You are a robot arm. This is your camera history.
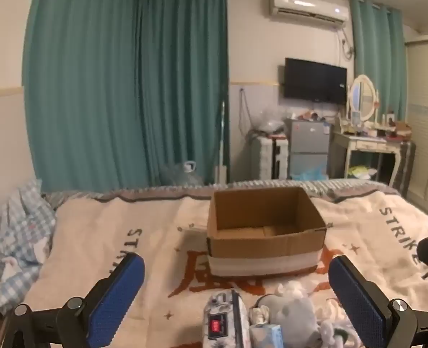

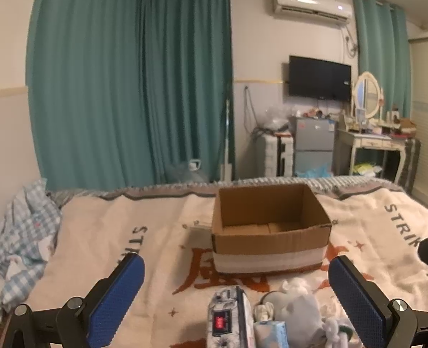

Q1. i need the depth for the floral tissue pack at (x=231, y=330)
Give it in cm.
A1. 22 cm

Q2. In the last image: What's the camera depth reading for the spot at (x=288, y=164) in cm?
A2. 192 cm

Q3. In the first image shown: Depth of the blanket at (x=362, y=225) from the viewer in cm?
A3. 49 cm

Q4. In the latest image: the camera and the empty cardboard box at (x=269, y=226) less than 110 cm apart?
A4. Yep

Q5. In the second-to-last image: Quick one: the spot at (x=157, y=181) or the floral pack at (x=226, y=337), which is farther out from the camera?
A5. The spot at (x=157, y=181)

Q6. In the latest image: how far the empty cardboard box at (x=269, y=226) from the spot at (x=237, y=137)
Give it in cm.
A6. 184 cm

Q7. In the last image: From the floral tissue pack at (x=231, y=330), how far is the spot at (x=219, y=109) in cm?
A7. 222 cm

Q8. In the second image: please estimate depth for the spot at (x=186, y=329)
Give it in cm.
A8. 30 cm

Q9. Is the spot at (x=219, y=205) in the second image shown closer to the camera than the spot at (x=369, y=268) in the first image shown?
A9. Nope

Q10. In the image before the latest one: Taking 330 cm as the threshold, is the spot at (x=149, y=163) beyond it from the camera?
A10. Nope

